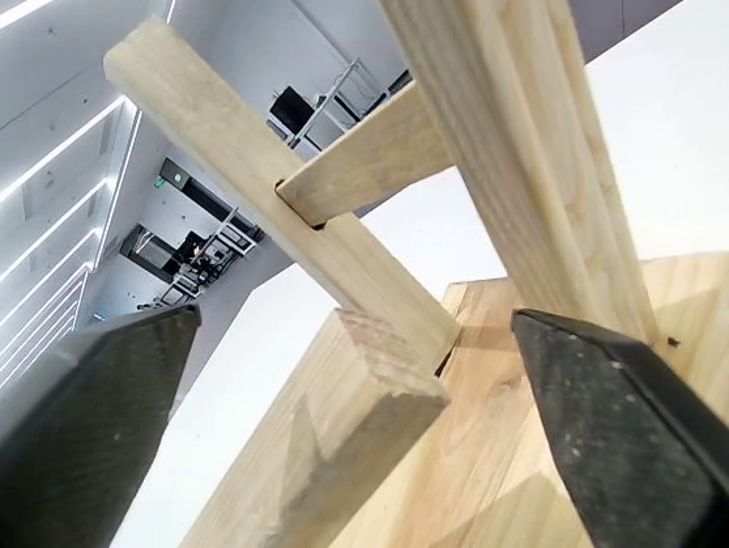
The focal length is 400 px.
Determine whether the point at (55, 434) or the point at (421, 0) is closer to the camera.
The point at (55, 434).
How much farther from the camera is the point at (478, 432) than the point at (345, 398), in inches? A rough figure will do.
3 inches.
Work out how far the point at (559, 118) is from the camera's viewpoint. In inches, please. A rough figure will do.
3 inches.
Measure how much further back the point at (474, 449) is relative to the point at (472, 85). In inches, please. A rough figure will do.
3 inches.
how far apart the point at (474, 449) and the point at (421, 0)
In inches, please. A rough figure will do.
6 inches.
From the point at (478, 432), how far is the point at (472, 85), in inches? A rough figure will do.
5 inches.
